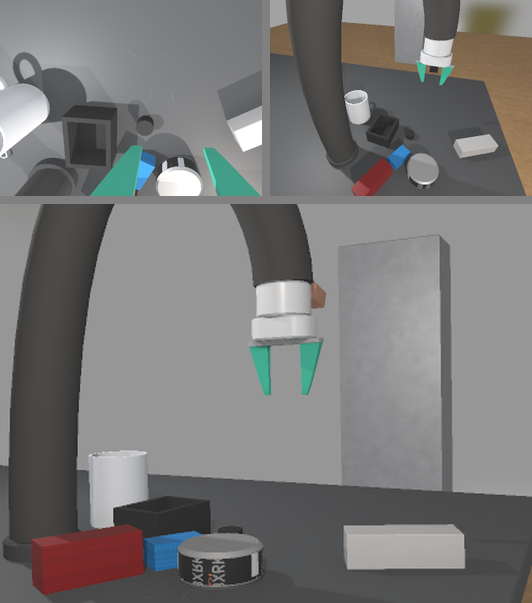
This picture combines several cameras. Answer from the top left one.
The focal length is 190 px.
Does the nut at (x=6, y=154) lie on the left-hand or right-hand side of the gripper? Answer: left
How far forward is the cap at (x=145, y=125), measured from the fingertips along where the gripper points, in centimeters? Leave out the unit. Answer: 15.9
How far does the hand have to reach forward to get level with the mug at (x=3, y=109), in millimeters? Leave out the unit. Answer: 99
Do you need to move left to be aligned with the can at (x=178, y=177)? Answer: No
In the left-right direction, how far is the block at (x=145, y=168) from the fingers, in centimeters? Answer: left by 3.8
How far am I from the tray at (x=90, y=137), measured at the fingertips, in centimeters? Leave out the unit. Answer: 24.8
